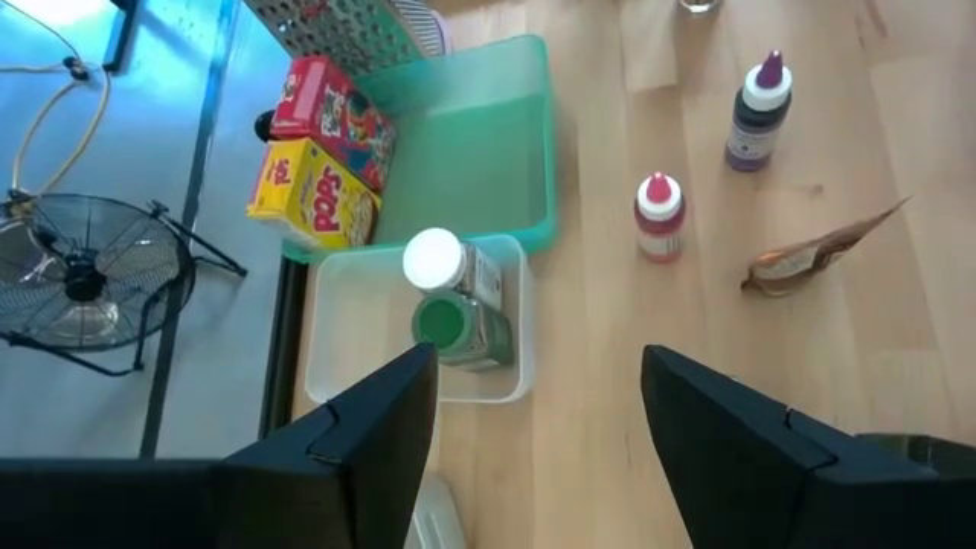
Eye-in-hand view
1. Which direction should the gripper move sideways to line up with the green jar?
Left.
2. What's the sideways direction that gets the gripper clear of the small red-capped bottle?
Left.
